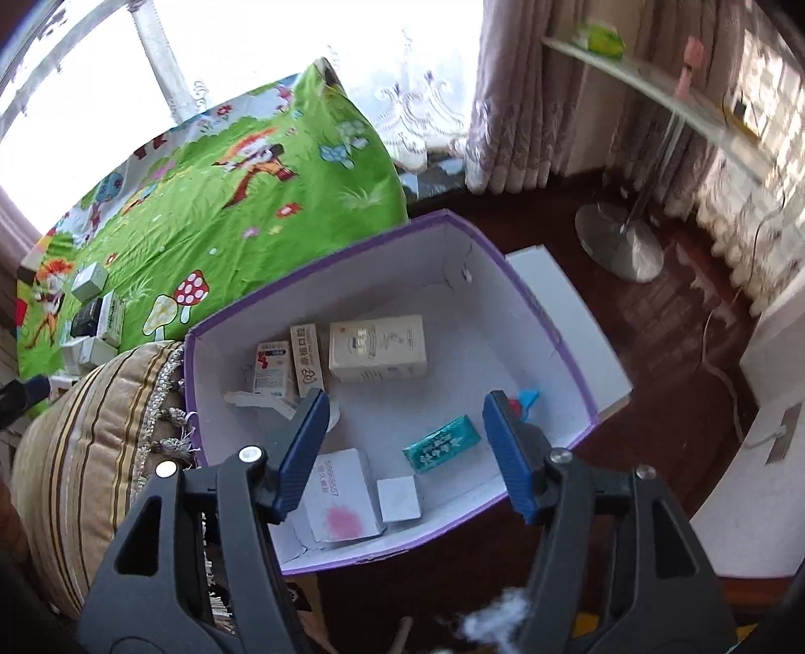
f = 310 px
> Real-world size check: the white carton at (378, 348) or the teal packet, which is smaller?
teal packet
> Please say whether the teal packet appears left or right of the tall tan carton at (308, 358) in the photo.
right
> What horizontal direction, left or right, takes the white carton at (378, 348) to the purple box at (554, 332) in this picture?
right
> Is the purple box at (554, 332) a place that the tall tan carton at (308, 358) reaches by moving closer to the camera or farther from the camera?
closer
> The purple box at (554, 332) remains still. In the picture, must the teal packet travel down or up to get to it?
up
